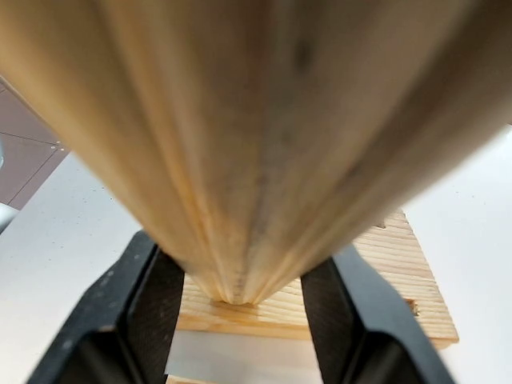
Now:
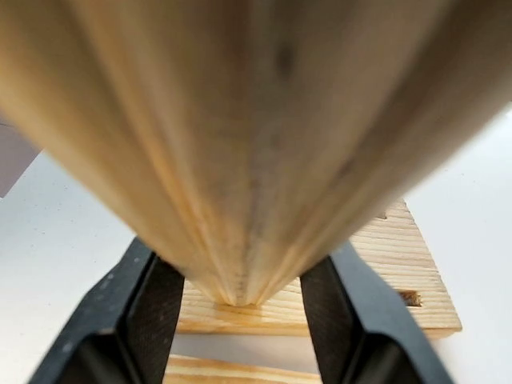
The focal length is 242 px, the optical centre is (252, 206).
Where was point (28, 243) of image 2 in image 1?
[48, 256]
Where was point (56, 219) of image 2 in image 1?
[77, 232]
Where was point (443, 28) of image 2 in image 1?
on the gripper
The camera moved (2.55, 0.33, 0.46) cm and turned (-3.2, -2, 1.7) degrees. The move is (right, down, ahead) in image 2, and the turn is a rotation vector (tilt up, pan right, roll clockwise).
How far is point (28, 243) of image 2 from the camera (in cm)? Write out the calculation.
In image 1: (48, 256)
Lens distortion: small
Without the rotation = (48, 256) rotated by (3.2, 2, -1.7) degrees = (65, 247)
Parallax in x = 65 − 28 = 37 px
Pixels from centre = 65 − 252 = -187 px
Depth = (focal length × move right − pixels from centre × move ahead) ÷ parallax = (242 × 2.55 − (-187) × 0.46) ÷ 37 = (617.1 − (-86.02)) ÷ 37 = 703.12 ÷ 37 = 19.0 cm
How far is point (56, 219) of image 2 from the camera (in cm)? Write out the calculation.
In image 1: (77, 232)
Lens distortion: small
Without the rotation = (77, 232) rotated by (3.2, 2, -1.7) degrees = (91, 223)
Parallax in x = 91 − 56 = 35 px
Pixels from centre = 91 − 252 = -161 px
Depth = (focal length × move right − pixels from centre × move ahead) ÷ parallax = (242 × 2.55 − (-161) × 0.46) ÷ 35 = (617.1 − (-74.06)) ÷ 35 = 691.16 ÷ 35 = 19.7 cm
